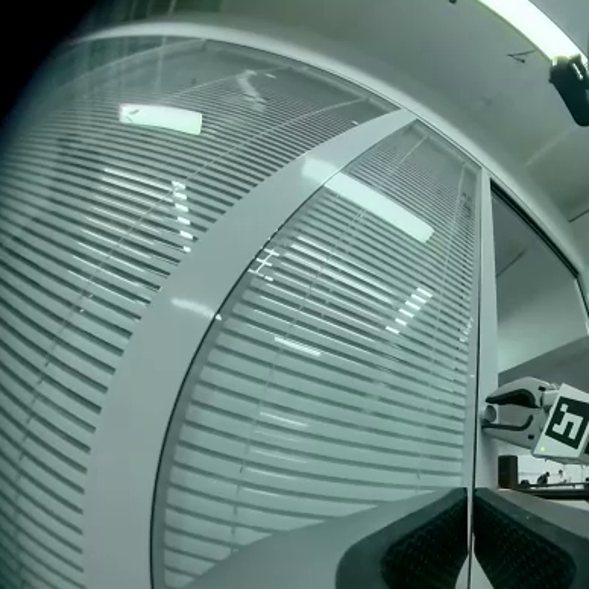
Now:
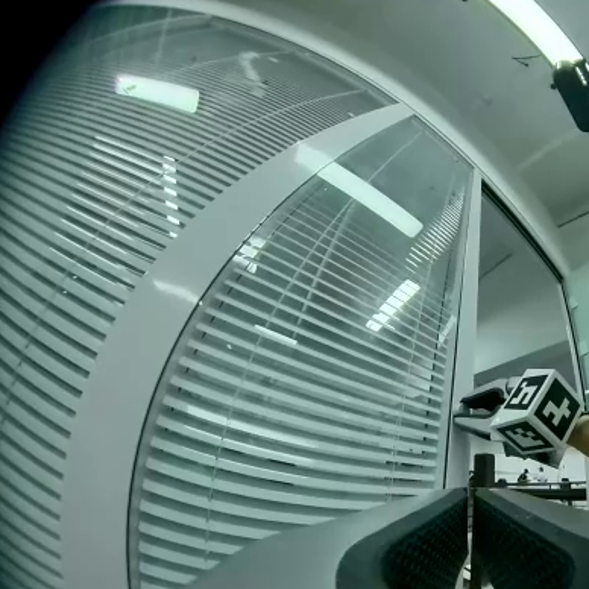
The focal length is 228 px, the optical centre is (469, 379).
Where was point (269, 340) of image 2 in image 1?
[288, 351]
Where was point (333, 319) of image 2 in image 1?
[351, 327]
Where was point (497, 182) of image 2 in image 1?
[505, 181]
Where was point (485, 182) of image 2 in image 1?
[493, 182]
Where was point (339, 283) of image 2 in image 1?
[355, 291]
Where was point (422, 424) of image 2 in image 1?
[447, 425]
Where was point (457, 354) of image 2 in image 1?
[480, 356]
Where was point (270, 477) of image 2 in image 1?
[297, 479]
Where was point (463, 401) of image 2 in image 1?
[488, 400]
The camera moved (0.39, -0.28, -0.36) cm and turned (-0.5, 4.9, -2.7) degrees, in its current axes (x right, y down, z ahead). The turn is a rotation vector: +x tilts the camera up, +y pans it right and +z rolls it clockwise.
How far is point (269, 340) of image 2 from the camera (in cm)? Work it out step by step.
Same point in image 1: (288, 351)
Lens distortion: too large to triangulate
Depth by eye ≈ 23.0 cm
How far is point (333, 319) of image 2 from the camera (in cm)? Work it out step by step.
Same point in image 1: (351, 327)
Lens distortion: too large to triangulate
Depth by eye ≈ 30.0 cm
